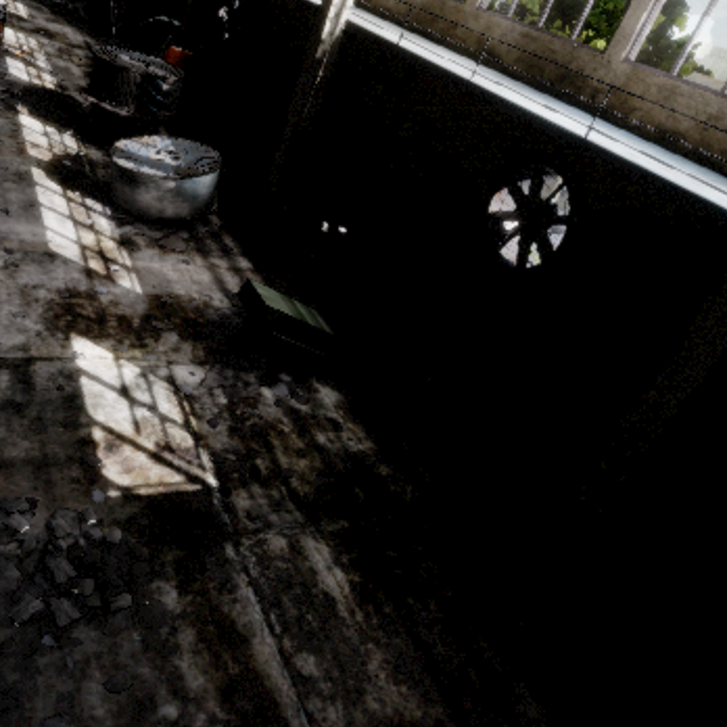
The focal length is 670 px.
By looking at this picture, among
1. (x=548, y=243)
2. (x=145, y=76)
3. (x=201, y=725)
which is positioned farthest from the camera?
(x=145, y=76)

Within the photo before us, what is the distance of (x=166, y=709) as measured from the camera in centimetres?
506

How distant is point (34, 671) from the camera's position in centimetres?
486

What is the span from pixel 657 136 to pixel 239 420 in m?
7.88

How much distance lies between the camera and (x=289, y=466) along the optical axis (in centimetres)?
784

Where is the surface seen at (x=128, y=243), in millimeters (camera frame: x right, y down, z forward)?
(-4038, -2060, 10923)

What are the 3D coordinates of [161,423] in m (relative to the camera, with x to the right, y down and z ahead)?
(-2.38, 0.69, 7.61)

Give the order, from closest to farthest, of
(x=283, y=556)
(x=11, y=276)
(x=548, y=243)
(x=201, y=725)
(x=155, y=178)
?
(x=201, y=725) → (x=283, y=556) → (x=11, y=276) → (x=155, y=178) → (x=548, y=243)

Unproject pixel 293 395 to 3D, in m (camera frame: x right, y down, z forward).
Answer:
(-0.98, 0.43, 9.03)

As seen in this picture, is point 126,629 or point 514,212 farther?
point 514,212

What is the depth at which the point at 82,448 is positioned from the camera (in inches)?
269

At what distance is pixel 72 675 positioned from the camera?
4954mm

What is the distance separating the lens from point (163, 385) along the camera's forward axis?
819 centimetres

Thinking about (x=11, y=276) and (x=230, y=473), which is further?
(x=11, y=276)

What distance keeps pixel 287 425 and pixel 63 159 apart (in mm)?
8429

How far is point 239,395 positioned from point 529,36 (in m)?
9.26

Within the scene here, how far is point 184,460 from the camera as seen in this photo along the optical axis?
726cm

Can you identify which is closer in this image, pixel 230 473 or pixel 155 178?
pixel 230 473

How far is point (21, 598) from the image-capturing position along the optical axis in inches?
205

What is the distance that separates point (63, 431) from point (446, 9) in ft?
41.8

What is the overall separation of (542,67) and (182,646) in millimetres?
11676

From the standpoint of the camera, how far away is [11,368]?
737 centimetres

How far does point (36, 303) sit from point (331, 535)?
5046mm
